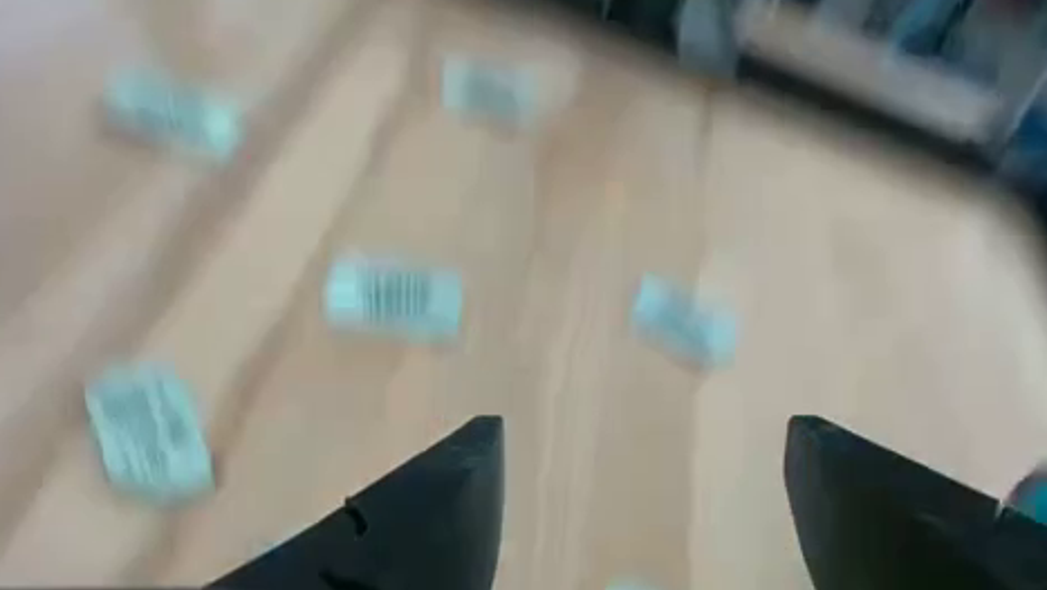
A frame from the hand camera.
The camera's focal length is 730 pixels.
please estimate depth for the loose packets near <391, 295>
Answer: about 33.5cm
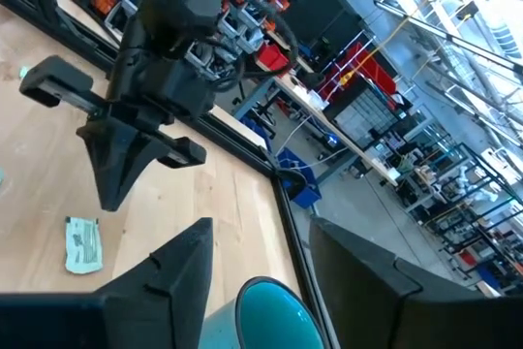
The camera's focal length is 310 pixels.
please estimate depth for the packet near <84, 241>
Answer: about 30.1cm
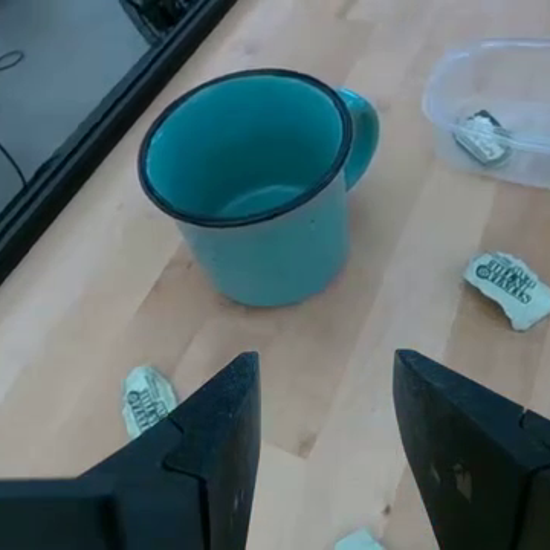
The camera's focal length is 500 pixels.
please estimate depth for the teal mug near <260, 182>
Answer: about 33.9cm
